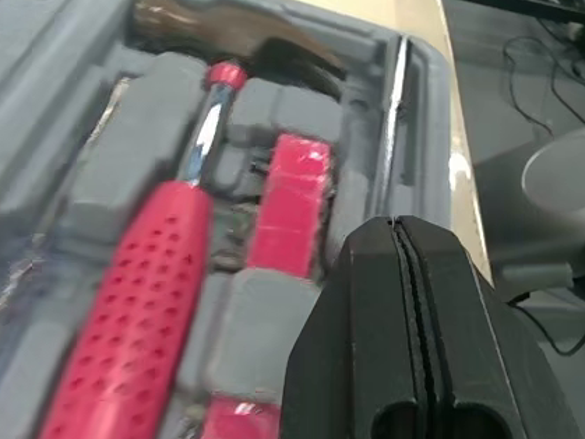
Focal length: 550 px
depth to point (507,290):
13.1 inches
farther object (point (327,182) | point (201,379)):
point (327,182)
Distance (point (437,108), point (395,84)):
0.7 inches
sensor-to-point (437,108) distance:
6.9 inches
